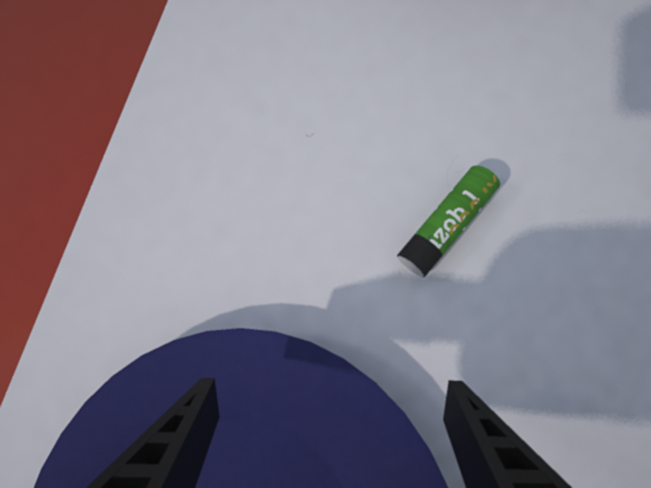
Query: What is the direct line distance between the surface at (284,39) and the battery at (448,220)? I need it in centimeters. Spell it out.
Result: thirteen centimetres
Query: Which has the larger distance to the camera, the battery at (448,220) or the surface at (290,74)?
Result: the surface at (290,74)
Query: For my depth test, please say which of the surface at (233,339) and the surface at (409,25) is the farther object.
Result: the surface at (409,25)
